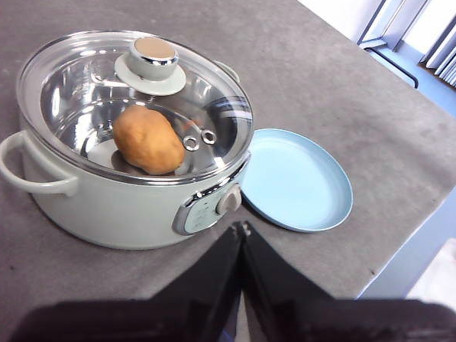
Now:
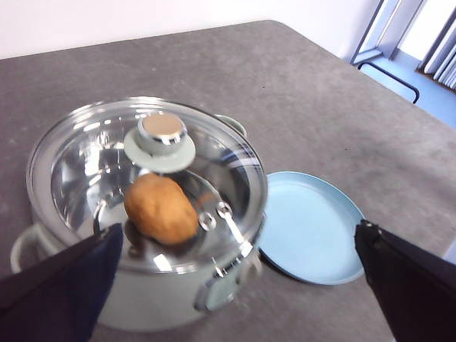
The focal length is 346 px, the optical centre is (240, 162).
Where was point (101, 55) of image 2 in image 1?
[102, 2]
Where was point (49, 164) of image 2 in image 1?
[41, 78]
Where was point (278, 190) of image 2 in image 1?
[265, 147]
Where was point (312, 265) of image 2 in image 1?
[291, 215]
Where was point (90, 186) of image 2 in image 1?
[82, 113]
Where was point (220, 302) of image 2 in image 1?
[198, 228]
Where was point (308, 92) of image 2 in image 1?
[307, 61]
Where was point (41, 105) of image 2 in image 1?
[37, 41]
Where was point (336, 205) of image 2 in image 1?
[321, 165]
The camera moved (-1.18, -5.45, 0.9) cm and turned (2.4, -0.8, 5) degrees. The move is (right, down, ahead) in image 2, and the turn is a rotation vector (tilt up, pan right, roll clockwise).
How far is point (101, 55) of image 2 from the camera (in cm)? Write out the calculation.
In image 1: (102, 2)
Lens distortion: small
Without the rotation = (102, 2) rotated by (-2.4, 0.8, -5) degrees = (97, 32)
Parallax in y = 32 - 55 = -23 px
Pixels from centre = 32 - 162 = -130 px
Depth = (focal length × move down - pixels from centre × move ahead) / parallax = (346 × (-5.45) - (-130) × 0.9) / (-23) = (-1885.7 - (-117)) / (-23) = -1768.7 / (-23) = 76.9 cm
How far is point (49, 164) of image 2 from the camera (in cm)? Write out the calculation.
In image 1: (41, 78)
Lens distortion: small
Without the rotation = (41, 78) rotated by (-2.4, 0.8, -5) degrees = (43, 111)
Parallax in y = 111 - 164 = -53 px
Pixels from centre = 111 - 162 = -51 px
Depth = (focal length × move down - pixels from centre × move ahead) / parallax = (346 × (-5.45) - (-51) × 0.9) / (-53) = (-1885.7 - (-45.9)) / (-53) = -1839.8 / (-53) = 34.7 cm
